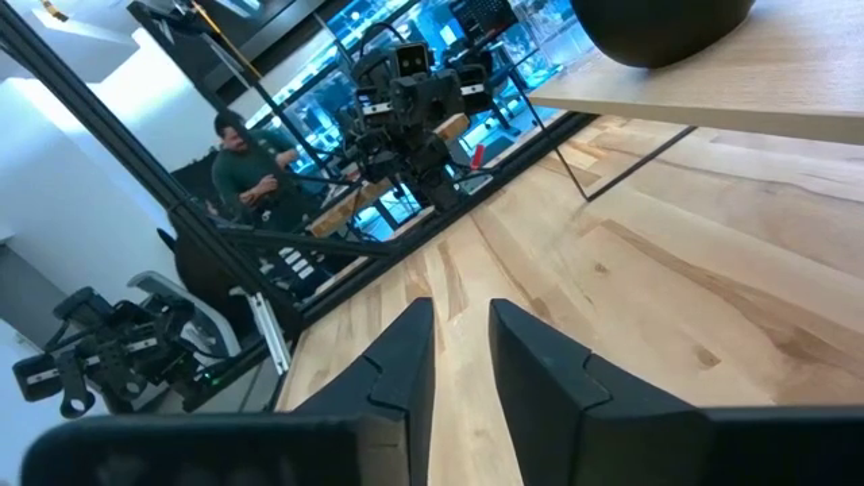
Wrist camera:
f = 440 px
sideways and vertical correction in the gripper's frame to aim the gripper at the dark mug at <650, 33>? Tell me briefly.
Move 11.7 cm to the right and 8.2 cm up.
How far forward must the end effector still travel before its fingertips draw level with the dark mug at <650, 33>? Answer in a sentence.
Counting only the direction the gripper points, the dark mug at <650, 33> is ahead of the jaw tips by 18.7 cm.
